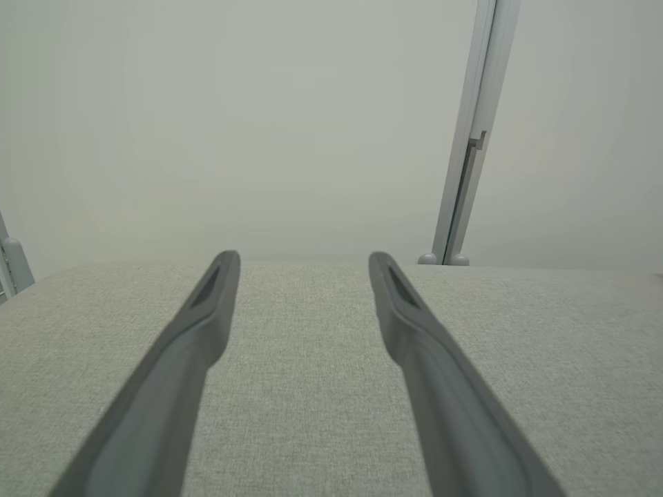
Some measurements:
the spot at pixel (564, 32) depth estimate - 58.3 centimetres
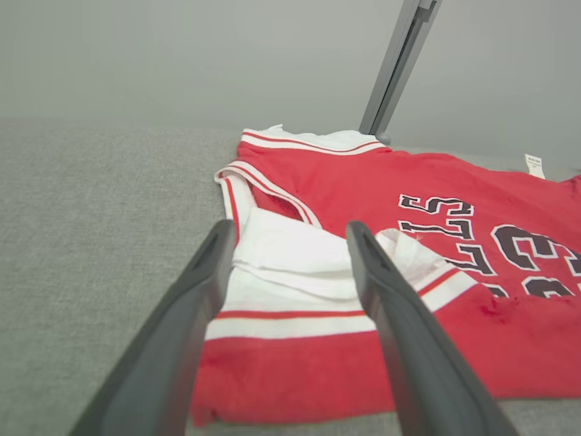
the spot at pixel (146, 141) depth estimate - 29.1 centimetres
